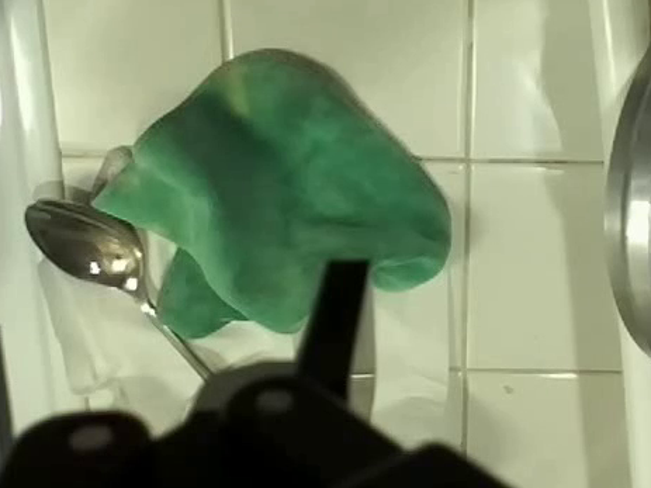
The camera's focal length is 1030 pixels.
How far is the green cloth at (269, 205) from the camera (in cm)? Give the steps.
True span ≈ 12.2 cm
Opposite edges: (166, 268), (391, 132)
Apparent span = √((391 - 166)² + (268 - 132)²) = 263 px
Depth = focal length · true span / apparent span = 1030 · 12.2 / 263 = 47.8 cm
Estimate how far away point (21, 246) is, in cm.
50.5
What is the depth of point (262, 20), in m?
0.465
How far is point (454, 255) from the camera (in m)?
0.502
